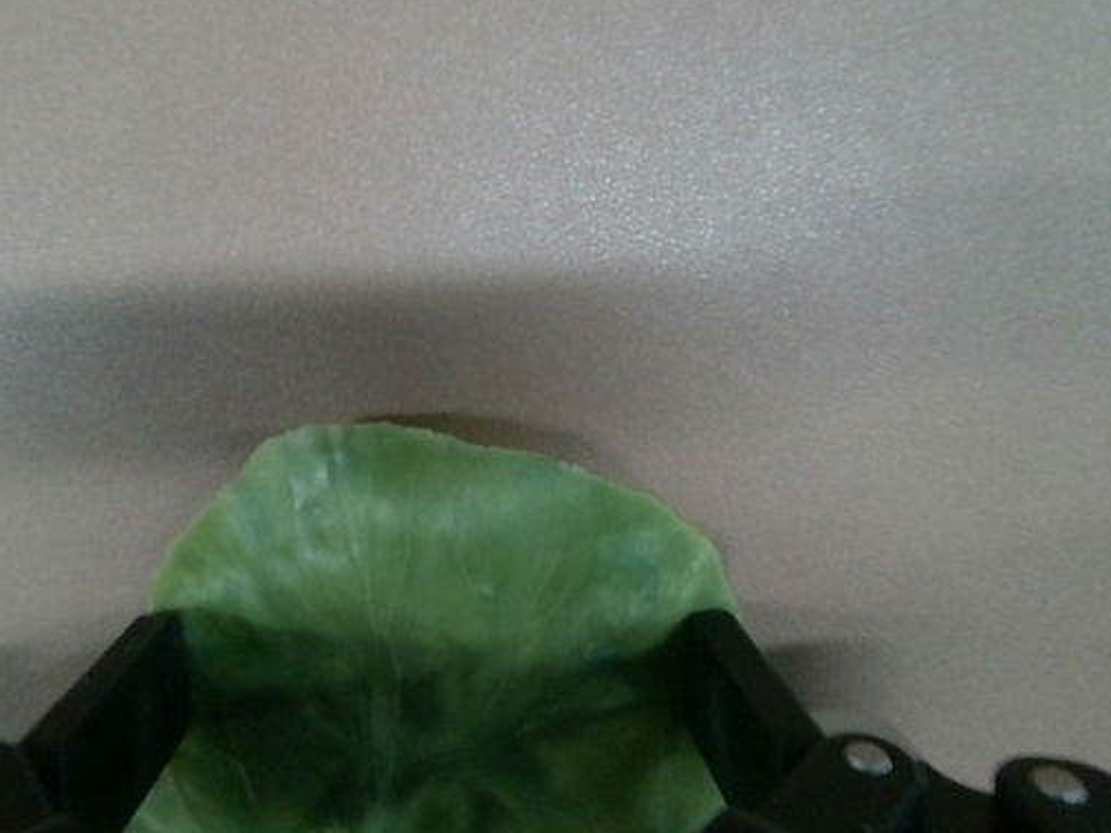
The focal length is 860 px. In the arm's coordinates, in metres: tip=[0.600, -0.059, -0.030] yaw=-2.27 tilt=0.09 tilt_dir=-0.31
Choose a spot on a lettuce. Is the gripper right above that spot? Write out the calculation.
Lettuce: at (437, 635)
Spot straight below the gripper: (441, 617)
Offset right in the picture ≈ 0.003 m
Offset up in the picture ≈ 0.012 m (measured parallel to the ground, though from here the point appears below the landing spot)
Picture right, in the arm's axes = (cos(yaw), sin(yaw)) = (cos(-2.27), sin(-2.27)) = (-0.644, -0.765)
Picture up, in the arm's axes = (-sin(yaw), cos(yaw)) = (0.765, -0.644)
Move = offset right × picture right + offset up × picture up = 0.003 × (-0.644, -0.765) + 0.012 × (0.765, -0.644) = (0.007, -0.010) m
New position = tip + move = (0.600, -0.059) + (0.007, -0.010) = (0.607, -0.069) m
Length of the move = √(0.007² + (-0.010)²) = 0.012 m
Lined up (within 0.02 m)? 0.012 < 0.02, so yes
